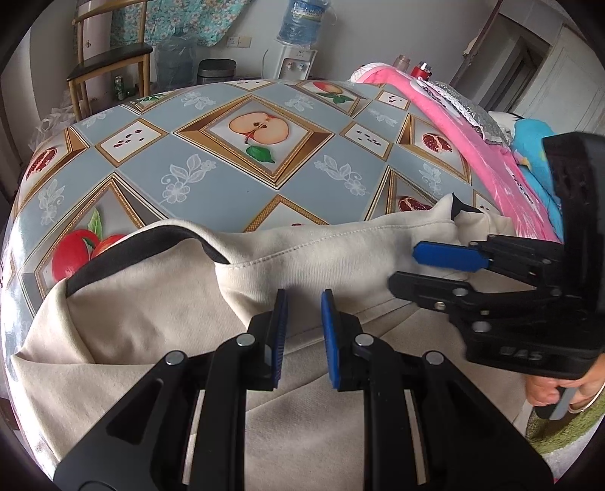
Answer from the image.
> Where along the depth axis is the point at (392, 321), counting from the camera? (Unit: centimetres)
13.3 centimeters.
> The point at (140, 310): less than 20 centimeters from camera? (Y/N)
Y.
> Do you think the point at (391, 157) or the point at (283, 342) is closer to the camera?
The point at (283, 342).
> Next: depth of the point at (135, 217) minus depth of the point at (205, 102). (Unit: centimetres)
-10.2 centimeters.
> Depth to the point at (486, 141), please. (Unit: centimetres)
52.0 centimeters.
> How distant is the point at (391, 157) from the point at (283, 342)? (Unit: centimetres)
27.3 centimeters.
